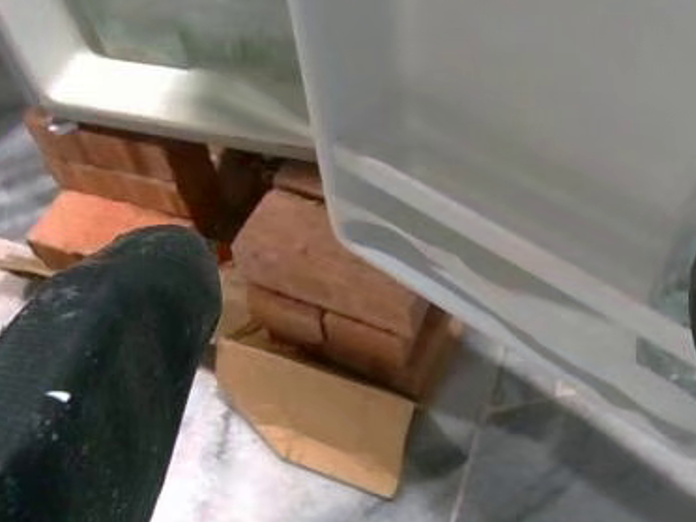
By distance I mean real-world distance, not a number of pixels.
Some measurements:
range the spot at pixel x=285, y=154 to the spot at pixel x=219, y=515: 40 centimetres.
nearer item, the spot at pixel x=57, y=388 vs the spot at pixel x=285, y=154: The spot at pixel x=57, y=388.
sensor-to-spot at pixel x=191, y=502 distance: 86 centimetres.
